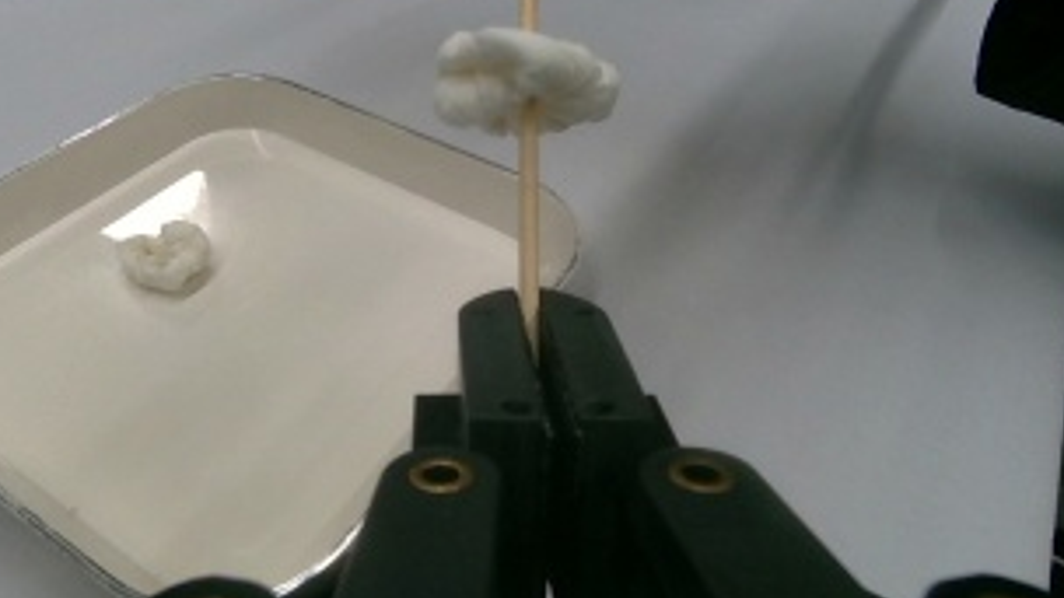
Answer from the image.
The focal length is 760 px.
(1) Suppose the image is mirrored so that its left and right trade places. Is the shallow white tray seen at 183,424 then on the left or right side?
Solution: right
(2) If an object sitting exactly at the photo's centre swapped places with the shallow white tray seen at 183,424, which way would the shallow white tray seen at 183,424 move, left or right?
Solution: right
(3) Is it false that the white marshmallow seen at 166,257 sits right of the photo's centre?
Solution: yes
